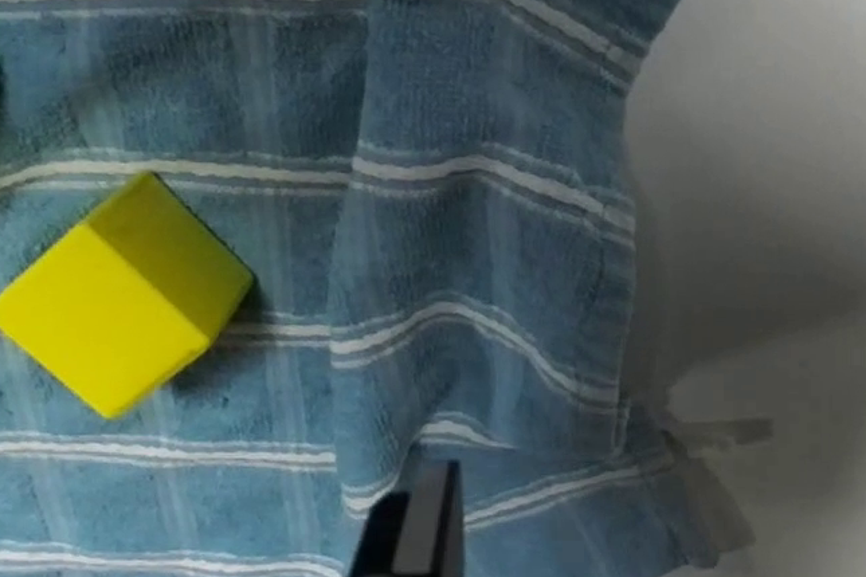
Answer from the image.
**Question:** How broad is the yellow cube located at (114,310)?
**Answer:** about 6.6 cm

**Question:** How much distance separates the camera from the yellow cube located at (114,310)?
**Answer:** about 27.5 cm

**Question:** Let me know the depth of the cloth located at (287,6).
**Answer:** about 27.2 cm

